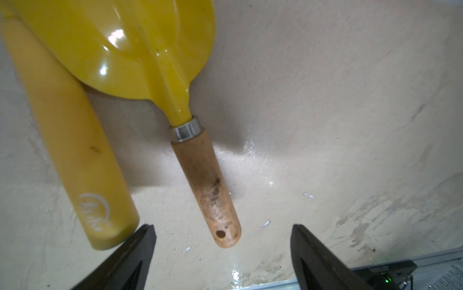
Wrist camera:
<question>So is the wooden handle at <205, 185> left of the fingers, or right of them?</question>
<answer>Left.</answer>
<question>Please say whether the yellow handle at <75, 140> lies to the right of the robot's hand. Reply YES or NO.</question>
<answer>NO.</answer>
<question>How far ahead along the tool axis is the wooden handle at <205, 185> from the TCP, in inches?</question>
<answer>0.4 inches.</answer>
